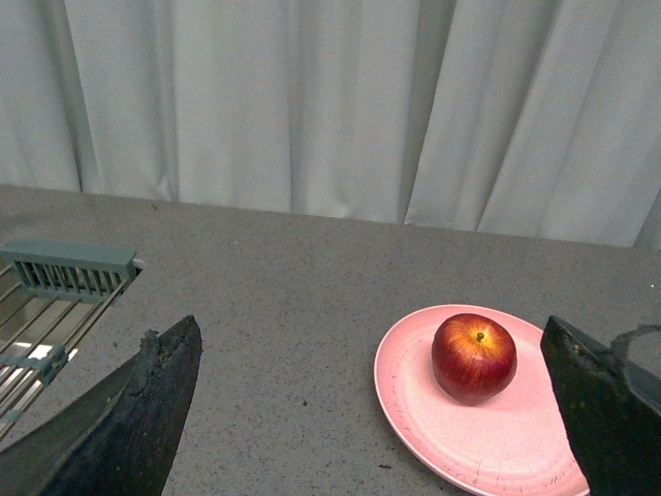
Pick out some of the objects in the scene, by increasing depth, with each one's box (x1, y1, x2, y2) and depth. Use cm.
- red apple: [432, 313, 517, 405], 37.3 cm
- pink plate: [374, 305, 589, 496], 38.0 cm
- white curtain: [0, 0, 661, 249], 59.1 cm
- green dish rack: [0, 240, 139, 440], 62.3 cm

